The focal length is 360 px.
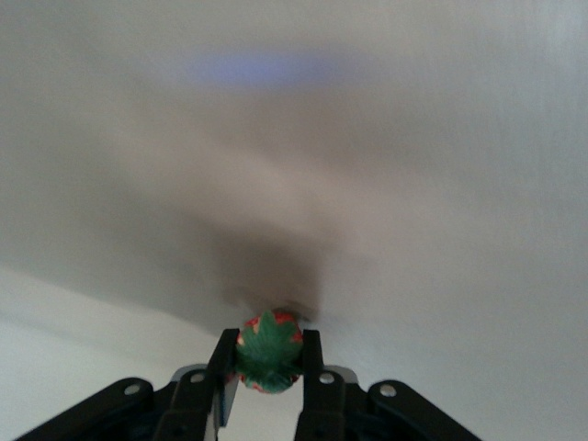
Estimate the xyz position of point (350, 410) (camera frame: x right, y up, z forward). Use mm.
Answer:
(16, -57, 107)

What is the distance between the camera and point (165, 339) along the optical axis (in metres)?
0.180

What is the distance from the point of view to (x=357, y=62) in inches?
4.01

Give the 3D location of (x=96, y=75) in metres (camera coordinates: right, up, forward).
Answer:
(-0.063, 0.046, 0.111)

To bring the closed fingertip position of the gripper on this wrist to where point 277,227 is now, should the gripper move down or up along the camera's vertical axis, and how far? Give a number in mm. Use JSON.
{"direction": "up", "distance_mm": 58}

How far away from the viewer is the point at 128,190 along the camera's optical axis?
0.134 meters

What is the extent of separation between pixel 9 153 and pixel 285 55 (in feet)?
0.357

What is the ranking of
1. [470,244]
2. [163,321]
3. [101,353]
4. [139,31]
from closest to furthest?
[139,31], [470,244], [163,321], [101,353]

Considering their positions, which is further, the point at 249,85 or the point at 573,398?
the point at 573,398

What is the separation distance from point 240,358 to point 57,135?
10.5 centimetres

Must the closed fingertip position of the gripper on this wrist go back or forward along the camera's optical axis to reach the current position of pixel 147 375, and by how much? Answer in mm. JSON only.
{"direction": "forward", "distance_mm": 36}

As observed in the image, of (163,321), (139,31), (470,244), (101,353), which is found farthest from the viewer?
(101,353)

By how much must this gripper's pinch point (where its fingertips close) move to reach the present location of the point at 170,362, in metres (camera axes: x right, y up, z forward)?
(-0.057, -0.016, 0.027)

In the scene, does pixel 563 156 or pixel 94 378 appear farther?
pixel 94 378

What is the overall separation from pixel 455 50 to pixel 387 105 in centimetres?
2.3

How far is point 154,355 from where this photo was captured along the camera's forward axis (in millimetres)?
189

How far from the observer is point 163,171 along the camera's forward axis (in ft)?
0.420

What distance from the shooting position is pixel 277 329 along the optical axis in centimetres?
13.9

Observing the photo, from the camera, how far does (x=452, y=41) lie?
9.7 centimetres

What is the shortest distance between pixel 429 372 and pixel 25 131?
0.655ft

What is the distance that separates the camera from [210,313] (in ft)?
0.546

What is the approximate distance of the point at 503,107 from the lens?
10.5cm

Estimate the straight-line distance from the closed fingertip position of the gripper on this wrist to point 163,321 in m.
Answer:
0.056

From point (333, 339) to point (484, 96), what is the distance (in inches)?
4.68

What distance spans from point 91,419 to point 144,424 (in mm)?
15

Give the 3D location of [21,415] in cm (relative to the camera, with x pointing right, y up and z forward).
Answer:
(-18.8, -13.3, 24.2)

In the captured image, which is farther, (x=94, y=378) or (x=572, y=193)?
(x=94, y=378)
